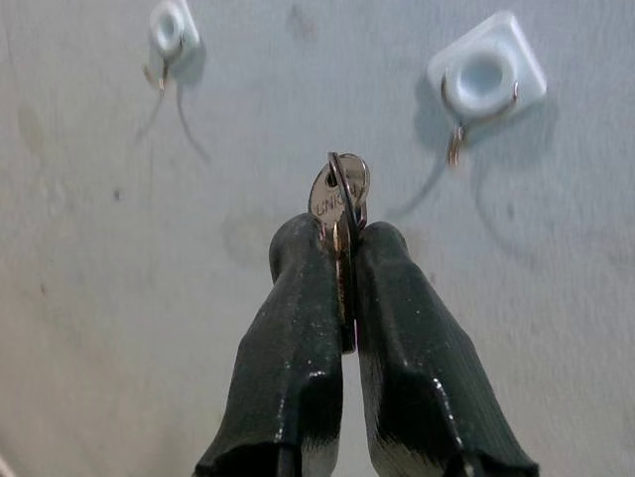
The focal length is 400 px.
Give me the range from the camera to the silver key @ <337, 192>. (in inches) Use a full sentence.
The depth of the silver key @ <337, 192> is 3.9 in.
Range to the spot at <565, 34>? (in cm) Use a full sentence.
From where the picture was taken, the spot at <565, 34> is about 16.3 cm away.
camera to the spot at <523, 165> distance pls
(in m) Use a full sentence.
In camera coordinates, the spot at <523, 165> has a depth of 0.182 m.
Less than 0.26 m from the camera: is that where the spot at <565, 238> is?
yes
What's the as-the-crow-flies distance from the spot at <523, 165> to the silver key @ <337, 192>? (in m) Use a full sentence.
The spot at <523, 165> and the silver key @ <337, 192> are 0.123 m apart.
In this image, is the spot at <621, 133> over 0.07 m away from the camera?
yes
